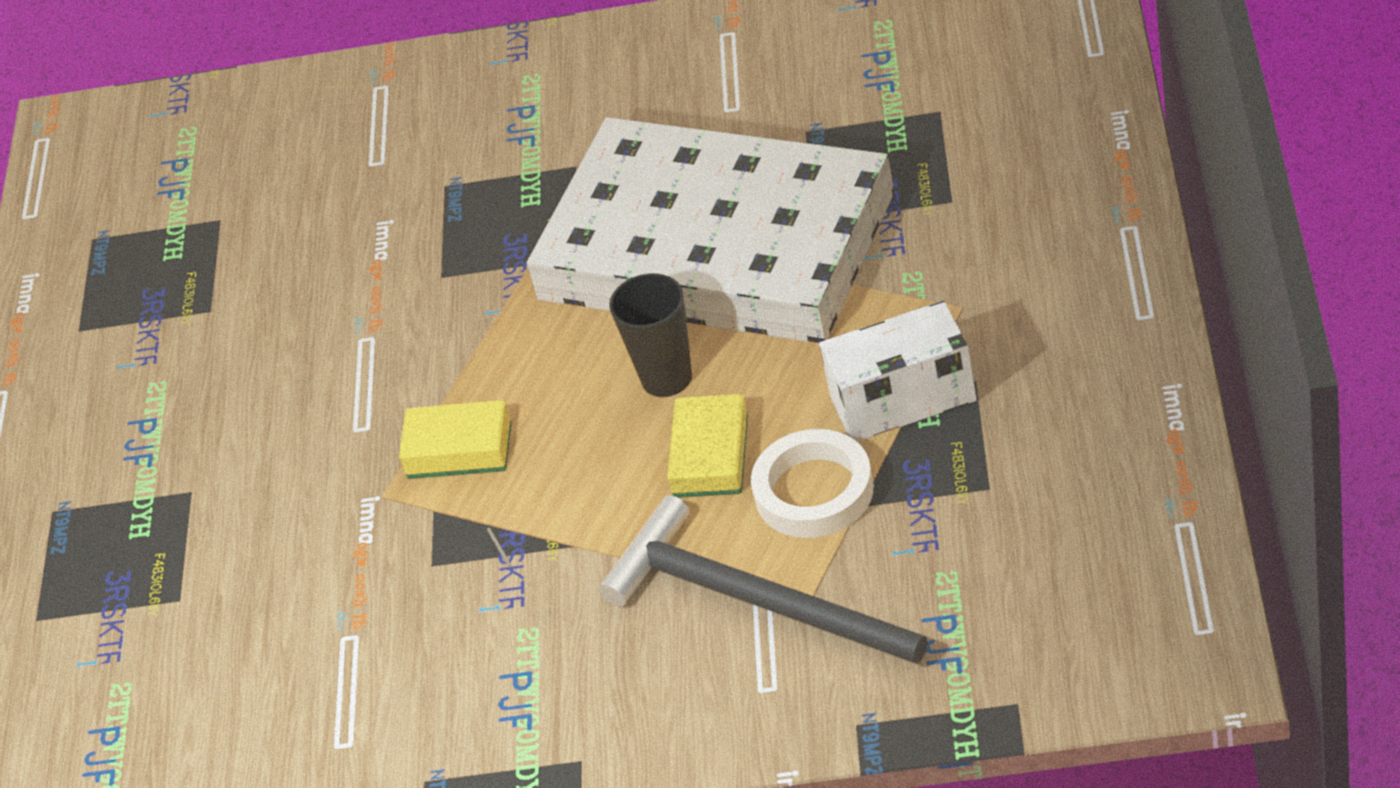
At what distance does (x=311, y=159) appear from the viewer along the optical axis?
314.8 centimetres

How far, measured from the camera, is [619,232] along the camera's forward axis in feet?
9.568

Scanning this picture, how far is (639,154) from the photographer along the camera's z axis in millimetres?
2986

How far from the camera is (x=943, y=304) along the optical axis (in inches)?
108.23

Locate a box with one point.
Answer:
(716, 226)

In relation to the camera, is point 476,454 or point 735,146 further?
point 735,146

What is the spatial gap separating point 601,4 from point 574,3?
4.2cm

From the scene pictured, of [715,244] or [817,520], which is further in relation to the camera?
[715,244]

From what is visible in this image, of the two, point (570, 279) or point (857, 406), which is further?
point (570, 279)

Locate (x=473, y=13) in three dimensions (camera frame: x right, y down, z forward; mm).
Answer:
(-337, -566, 4567)

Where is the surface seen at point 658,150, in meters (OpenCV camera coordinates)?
(-0.040, -0.237, 2.985)

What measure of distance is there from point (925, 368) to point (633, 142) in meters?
0.448

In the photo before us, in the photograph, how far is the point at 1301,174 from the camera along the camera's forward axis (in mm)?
4044

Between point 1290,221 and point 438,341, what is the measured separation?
0.950m

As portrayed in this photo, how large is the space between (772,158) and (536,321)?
27.6 cm

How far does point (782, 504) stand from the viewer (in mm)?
2688

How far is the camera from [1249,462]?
2.861 meters

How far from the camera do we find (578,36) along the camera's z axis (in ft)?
10.525
